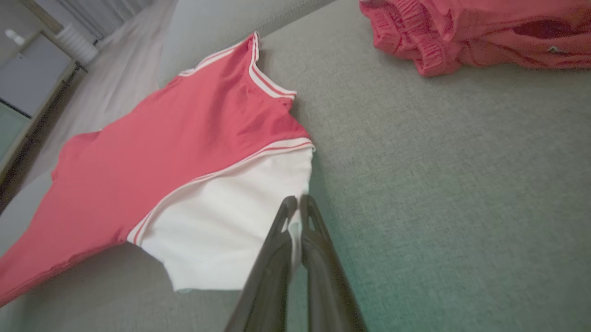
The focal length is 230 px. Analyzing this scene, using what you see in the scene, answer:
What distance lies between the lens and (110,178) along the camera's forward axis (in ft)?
0.85

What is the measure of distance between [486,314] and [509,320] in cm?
1.0

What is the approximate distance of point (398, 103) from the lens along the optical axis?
0.19 meters

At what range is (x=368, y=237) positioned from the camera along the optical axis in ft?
0.51

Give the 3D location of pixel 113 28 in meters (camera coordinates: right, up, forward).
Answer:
(-2.404, 2.058, 2.863)

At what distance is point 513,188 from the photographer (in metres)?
0.14

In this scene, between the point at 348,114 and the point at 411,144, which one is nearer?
the point at 411,144

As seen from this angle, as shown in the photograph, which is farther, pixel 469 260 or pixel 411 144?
pixel 411 144

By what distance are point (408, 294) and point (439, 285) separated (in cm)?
1.8

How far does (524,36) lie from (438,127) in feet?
0.26

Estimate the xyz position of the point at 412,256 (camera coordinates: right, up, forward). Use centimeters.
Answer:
(7.3, -4.5, 14.1)

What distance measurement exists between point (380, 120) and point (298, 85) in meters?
0.10

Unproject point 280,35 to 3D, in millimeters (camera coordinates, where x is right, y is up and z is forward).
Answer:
(-22, 218, 330)

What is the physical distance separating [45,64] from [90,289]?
2.90 metres

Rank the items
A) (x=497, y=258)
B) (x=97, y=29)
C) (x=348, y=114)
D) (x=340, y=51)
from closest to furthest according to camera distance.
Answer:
1. (x=497, y=258)
2. (x=348, y=114)
3. (x=340, y=51)
4. (x=97, y=29)

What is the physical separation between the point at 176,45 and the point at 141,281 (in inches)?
22.26

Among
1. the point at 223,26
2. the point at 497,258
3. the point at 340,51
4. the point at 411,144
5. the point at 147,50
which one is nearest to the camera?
the point at 497,258

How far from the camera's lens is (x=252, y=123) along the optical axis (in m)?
0.21

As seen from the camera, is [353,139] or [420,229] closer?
[420,229]

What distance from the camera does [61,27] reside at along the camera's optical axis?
7.388 ft

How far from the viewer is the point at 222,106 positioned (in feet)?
0.84

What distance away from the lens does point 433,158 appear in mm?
161

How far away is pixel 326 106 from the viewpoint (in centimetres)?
21.5
